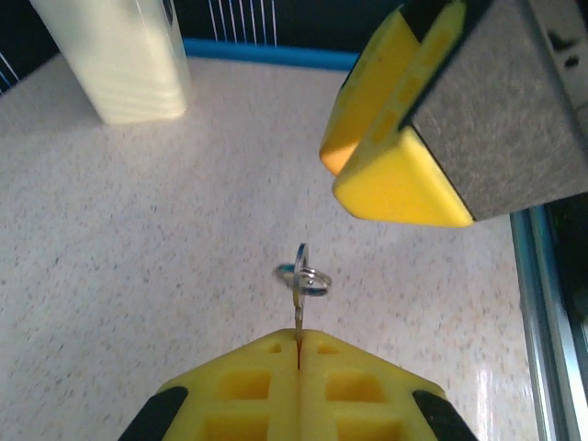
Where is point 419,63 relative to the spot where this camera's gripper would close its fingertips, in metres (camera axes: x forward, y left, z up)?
(0.002, -0.032, 0.076)

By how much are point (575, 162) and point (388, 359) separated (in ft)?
0.727

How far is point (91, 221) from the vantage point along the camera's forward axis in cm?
37.0

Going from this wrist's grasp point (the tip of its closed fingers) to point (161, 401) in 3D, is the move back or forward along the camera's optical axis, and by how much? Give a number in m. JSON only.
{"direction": "back", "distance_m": 0.035}

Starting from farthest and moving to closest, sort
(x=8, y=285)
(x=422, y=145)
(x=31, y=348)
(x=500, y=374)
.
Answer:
(x=8, y=285) → (x=31, y=348) → (x=500, y=374) → (x=422, y=145)

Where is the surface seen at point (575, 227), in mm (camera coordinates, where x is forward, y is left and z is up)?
(314, -250, -7)

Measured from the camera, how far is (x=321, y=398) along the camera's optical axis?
0.197 ft

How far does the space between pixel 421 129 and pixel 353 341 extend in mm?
232

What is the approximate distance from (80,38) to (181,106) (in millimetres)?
131

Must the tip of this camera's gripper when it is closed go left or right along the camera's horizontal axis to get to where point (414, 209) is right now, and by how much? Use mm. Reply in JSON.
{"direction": "right", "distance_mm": 32}

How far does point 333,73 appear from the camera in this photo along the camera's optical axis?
53.8 centimetres

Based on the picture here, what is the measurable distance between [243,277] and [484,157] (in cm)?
26.2

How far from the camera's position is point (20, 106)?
51.3 centimetres

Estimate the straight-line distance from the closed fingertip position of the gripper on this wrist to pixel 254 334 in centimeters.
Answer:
20.7

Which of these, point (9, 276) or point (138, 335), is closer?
point (138, 335)

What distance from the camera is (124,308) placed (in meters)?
0.307

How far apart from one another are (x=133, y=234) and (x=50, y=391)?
0.148 metres

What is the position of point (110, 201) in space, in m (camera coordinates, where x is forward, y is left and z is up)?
(0.387, 0.200, 0.020)

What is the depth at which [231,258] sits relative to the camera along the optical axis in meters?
0.335

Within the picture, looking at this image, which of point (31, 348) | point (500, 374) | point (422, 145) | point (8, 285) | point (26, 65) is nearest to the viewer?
point (422, 145)

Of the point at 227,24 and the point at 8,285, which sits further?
the point at 227,24

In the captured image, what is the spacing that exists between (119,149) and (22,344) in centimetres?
24.4

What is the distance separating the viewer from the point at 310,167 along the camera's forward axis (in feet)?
1.345

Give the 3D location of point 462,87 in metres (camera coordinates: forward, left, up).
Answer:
(0.078, -0.037, 0.029)

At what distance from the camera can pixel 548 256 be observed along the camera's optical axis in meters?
0.319

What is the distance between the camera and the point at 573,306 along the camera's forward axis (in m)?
0.288

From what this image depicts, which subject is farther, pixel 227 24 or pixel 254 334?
pixel 227 24
